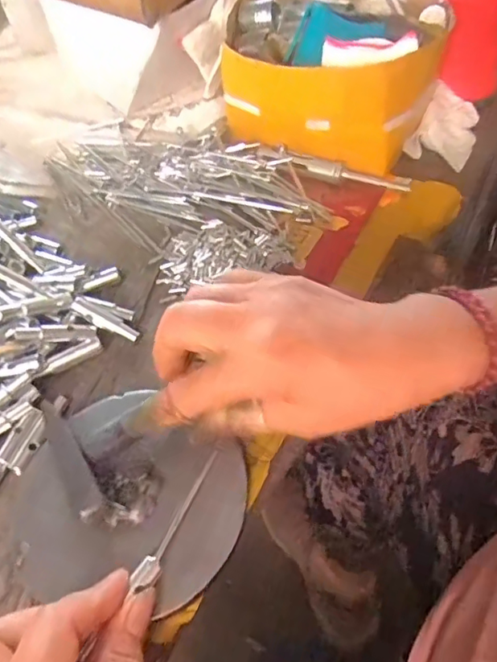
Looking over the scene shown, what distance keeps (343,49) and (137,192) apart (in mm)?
202

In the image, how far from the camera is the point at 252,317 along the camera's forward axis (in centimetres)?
26.4

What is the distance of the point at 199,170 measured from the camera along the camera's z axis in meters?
0.463

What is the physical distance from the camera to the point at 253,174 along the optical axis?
0.451 metres

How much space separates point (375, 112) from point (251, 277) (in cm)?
19.4

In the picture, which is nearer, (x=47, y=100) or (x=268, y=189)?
(x=268, y=189)

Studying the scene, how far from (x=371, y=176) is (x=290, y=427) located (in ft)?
0.822

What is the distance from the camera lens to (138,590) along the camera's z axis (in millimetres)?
257

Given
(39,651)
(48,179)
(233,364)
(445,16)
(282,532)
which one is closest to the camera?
(39,651)

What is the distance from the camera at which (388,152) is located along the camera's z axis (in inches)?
16.91

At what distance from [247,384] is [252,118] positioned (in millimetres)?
280

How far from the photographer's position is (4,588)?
0.915 feet

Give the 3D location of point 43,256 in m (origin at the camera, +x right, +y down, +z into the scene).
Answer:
(-0.160, -0.058, 0.424)

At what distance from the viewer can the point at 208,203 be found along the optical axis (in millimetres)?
444

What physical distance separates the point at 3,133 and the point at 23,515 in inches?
15.50

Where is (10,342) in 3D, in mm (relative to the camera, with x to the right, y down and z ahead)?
(-154, 7, 353)

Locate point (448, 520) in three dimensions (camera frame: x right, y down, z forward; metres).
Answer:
(0.172, 0.162, 0.451)

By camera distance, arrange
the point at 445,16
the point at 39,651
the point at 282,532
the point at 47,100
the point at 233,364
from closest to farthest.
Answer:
1. the point at 39,651
2. the point at 233,364
3. the point at 445,16
4. the point at 47,100
5. the point at 282,532

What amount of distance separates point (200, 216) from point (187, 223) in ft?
0.039

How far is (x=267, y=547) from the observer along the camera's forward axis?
0.789 metres

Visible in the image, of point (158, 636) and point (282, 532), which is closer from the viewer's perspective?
point (158, 636)

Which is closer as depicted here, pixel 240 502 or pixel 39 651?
pixel 39 651

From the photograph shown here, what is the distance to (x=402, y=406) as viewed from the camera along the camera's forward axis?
0.892 feet
